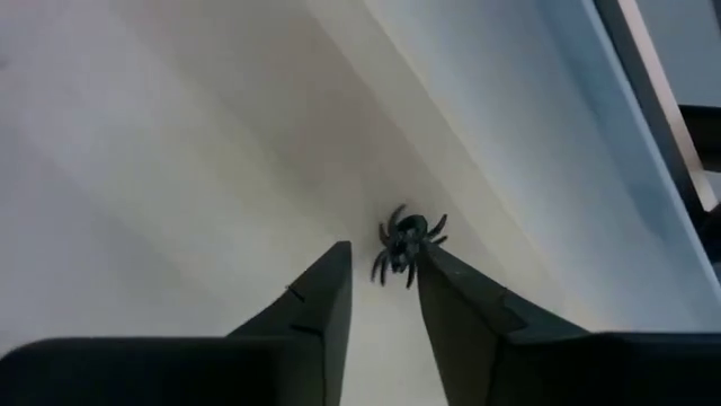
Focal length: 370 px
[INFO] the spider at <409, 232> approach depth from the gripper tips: 0.027 m.
